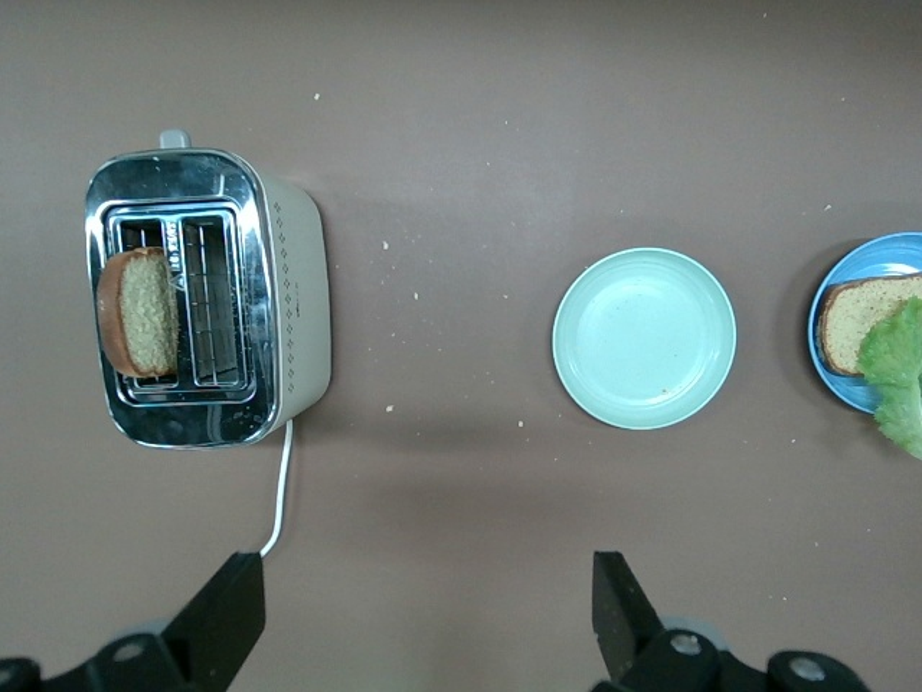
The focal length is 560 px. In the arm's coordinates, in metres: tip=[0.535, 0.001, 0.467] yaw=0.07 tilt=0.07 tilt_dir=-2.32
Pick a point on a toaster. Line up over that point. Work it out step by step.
Toaster: at (296, 303)
Where the gripper would land: (478, 349)
Gap right in the image ≈ -0.162 m
Gap up in the image ≈ 0.062 m
Image right, in the arm's axes = (cos(yaw), sin(yaw)) = (cos(0.07), sin(0.07)) = (0.998, 0.070)
Image up, in the arm's axes = (-sin(yaw), cos(yaw)) = (-0.070, 0.998)
Move = gap right · image right + gap up · image up = -0.162 · (0.998, 0.070) + 0.062 · (-0.070, 0.998) = (-0.166, 0.051) m
New position = tip + move = (0.535, 0.001) + (-0.166, 0.051) = (0.369, 0.052) m
Distance to move = √((-0.166)² + 0.051²) = 0.174 m
Lined up before moving (within 0.02 m)? 0.174 ≥ 0.02, so no
